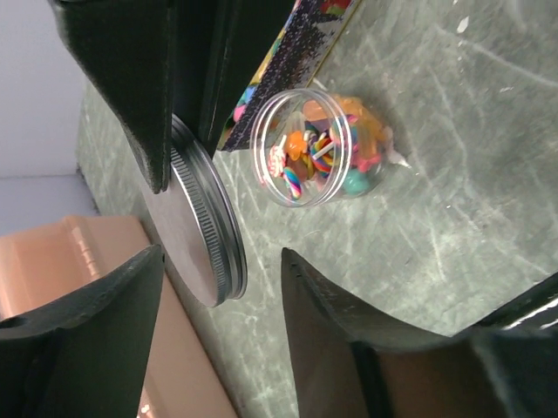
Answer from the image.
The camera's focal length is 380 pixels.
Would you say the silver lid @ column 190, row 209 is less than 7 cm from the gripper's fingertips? Yes
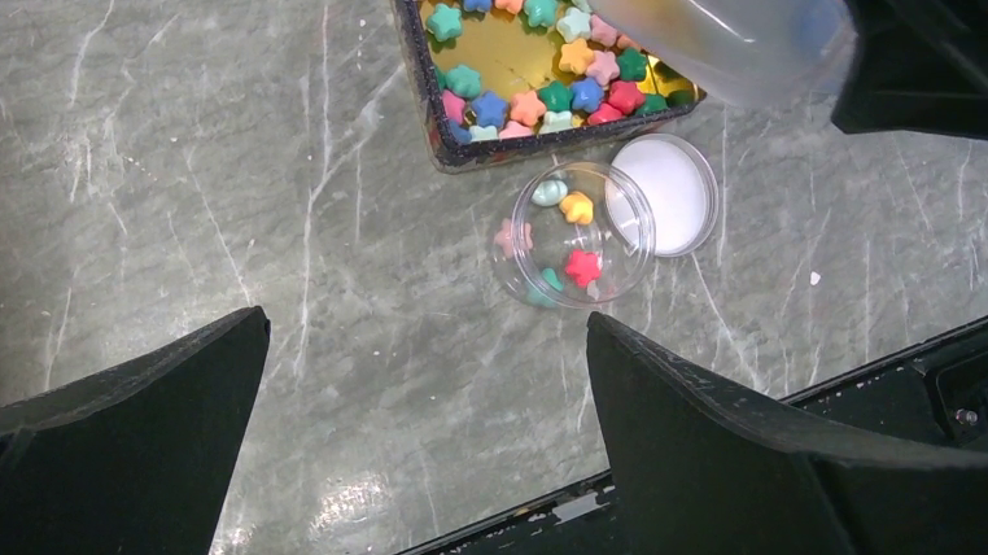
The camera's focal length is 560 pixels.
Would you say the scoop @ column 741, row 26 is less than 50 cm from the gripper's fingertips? Yes
